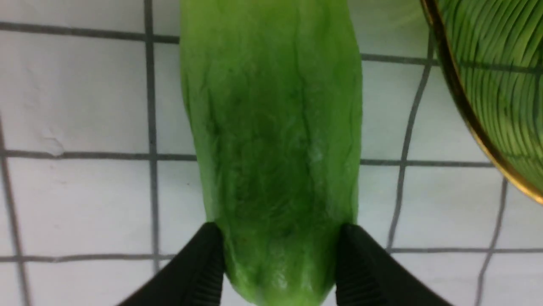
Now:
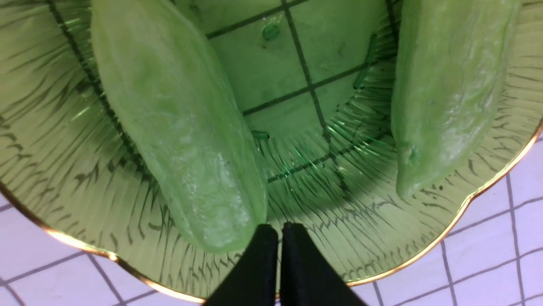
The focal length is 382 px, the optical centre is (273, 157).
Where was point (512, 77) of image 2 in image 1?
out of view
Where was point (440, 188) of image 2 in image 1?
out of view
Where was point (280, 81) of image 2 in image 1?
out of view
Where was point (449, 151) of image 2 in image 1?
out of view
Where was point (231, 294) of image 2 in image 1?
on the gripper
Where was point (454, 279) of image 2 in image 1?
out of view
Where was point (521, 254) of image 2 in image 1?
out of view
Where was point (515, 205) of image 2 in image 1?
out of view
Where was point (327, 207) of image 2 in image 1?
out of view
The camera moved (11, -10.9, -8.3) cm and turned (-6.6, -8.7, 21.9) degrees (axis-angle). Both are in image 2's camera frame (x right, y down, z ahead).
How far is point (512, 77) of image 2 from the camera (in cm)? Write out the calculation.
In image 1: out of view, so can't triangulate
Depth ≈ 18.7 cm
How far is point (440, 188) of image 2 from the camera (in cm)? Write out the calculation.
In image 1: out of view, so can't triangulate
Depth ≈ 20.0 cm
